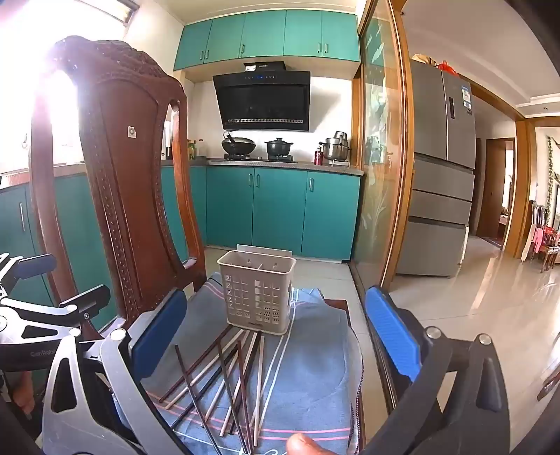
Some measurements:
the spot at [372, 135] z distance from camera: 1.36 m
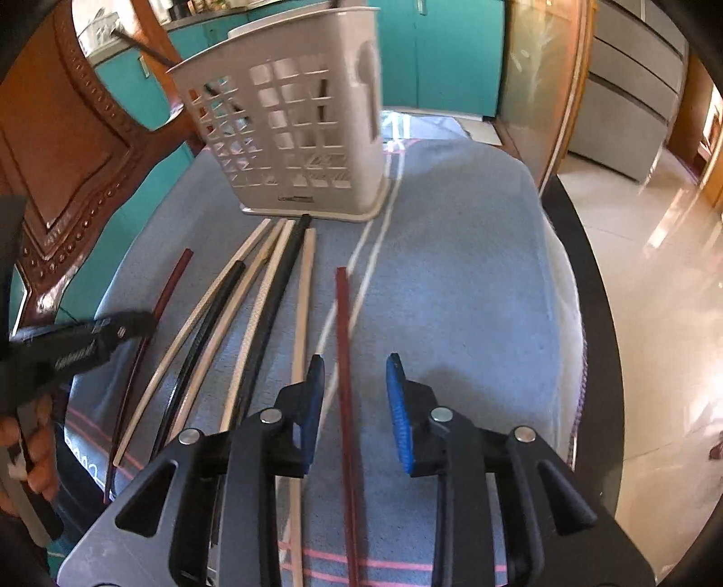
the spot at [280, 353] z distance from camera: 0.16 m
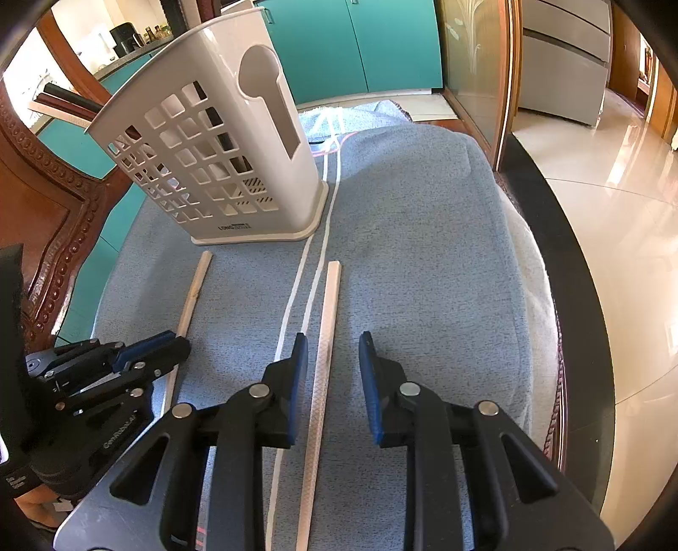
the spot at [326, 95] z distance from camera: 1.23 m
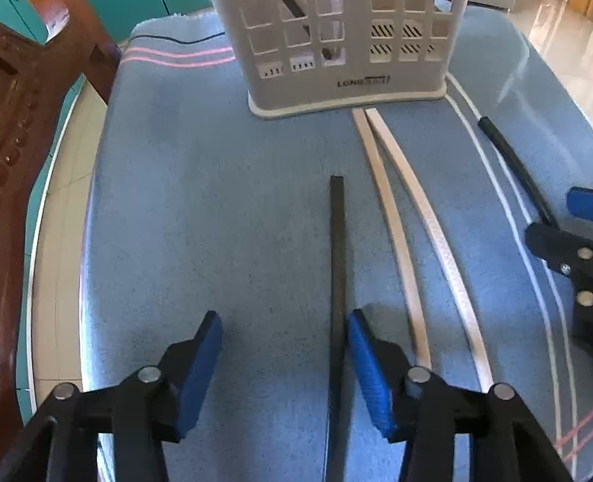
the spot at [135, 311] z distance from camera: 0.12 m
